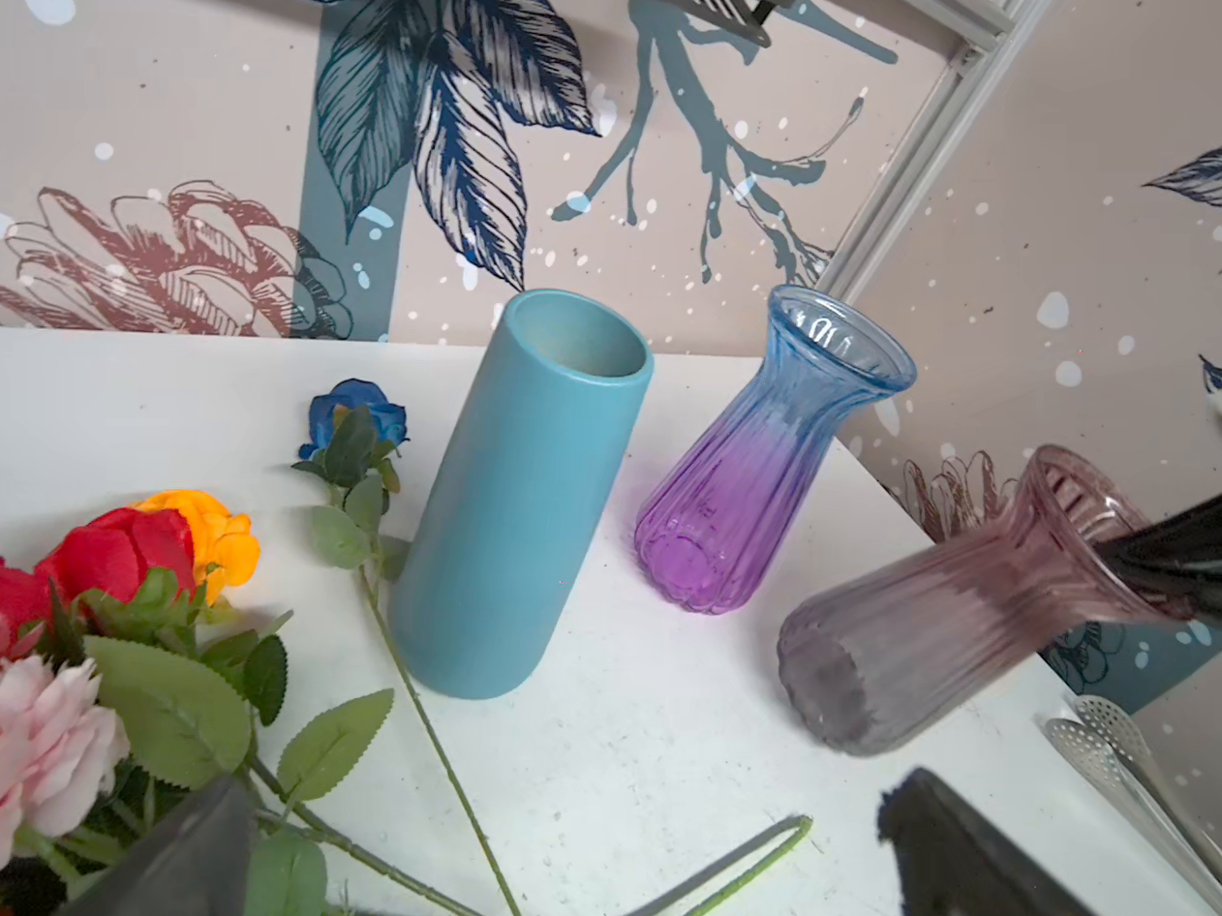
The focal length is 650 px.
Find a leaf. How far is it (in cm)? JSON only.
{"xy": [329, 747], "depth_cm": 26.6}
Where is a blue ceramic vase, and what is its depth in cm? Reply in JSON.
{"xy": [562, 380], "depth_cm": 26.6}
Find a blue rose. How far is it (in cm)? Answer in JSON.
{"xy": [354, 391], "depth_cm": 46.3}
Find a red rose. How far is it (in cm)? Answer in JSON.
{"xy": [129, 541], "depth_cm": 29.4}
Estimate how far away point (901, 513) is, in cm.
72.8
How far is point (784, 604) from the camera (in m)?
0.546
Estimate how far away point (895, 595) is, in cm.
40.0
